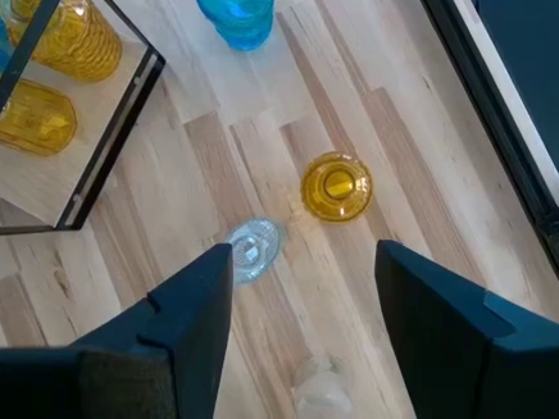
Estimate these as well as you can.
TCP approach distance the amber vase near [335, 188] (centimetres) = 20.8
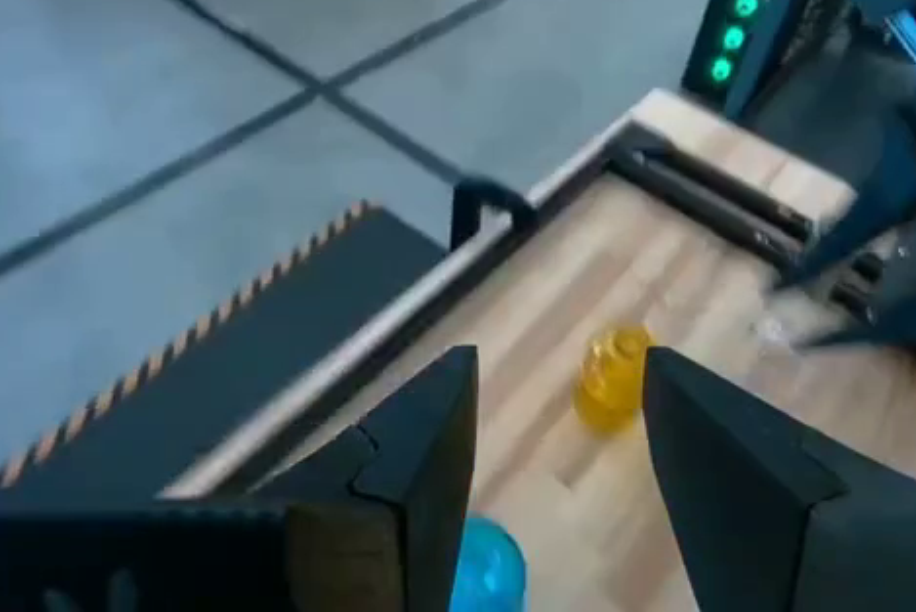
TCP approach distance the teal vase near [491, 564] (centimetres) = 19.1
